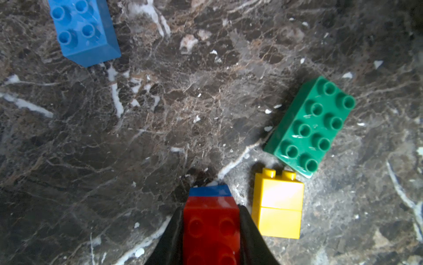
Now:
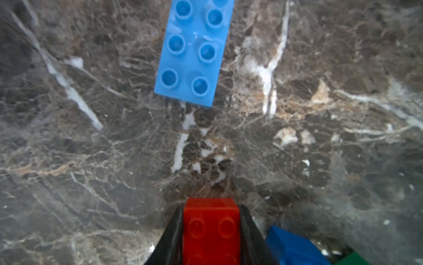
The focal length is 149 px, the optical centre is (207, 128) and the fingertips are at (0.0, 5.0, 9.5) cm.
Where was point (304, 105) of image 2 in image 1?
[188, 13]
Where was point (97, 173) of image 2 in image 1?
[66, 149]
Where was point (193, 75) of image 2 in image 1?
[79, 26]
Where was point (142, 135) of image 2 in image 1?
[84, 103]
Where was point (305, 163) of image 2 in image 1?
[213, 53]
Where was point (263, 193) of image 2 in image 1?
[194, 93]
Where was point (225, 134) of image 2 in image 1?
[143, 67]
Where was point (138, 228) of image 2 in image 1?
[115, 174]
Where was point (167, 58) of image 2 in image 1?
[58, 26]
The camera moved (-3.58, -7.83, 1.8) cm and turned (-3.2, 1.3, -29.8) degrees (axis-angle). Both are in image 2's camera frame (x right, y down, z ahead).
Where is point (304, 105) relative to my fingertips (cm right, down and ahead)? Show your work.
In image 1: (188, 13)
Lens distortion: small
Corrected for the turn = (188, 13) rotated by (3.2, -1.3, 29.8) degrees = (248, 5)
Shift in y = 5 - 105 = -100 px
Pixels from centre = 5 - 128 = -123 px
Depth = (focal length · move down - pixels from centre · move ahead) / shift = (149 · (-7.83) - (-123) · 1.8) / (-100) = (-1166.67 - (-221.4)) / (-100) = -945.27 / (-100) = 9.5 cm
Right of the camera = (x - centre x) · depth / focal length = (304 - 207) · 9.5 / 149 = 6.2 cm
Down from the camera = (y - centre y) · depth / focal length = (105 - 128) · 9.5 / 149 = -1.5 cm
Offset = (right, down, depth) - fingertips = (6.2, -1.5, 9.5) - (0.0, 5.0, 9.5) = (6.2, -6.5, 0.0) cm
Would closing now pinch that exact spot? no
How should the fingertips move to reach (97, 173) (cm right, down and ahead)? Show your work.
In image 1: (66, 149)
Lens distortion: small
Corrected for the turn = (66, 149) rotated by (3.2, -1.3, 29.8) degrees = (69, 66)
Shift in y = 66 - 173 = -107 px
Pixels from centre = 66 - 128 = -62 px
Depth = (focal length · move down - pixels from centre · move ahead) / shift = (149 · (-7.83) - (-62) · 1.8) / (-107) = (-1166.67 - (-111.6)) / (-107) = -1055.07 / (-107) = 9.9 cm
Right of the camera ≈ -7.3 cm
Down from the camera ≈ 2.8 cm
Offset = (right, down, depth) - fingertips = (-7.3, 2.8, 9.9) - (0.0, 5.0, 9.5) = (-7.3, -2.2, 0.4) cm
Would closing now pinch that exact spot? no
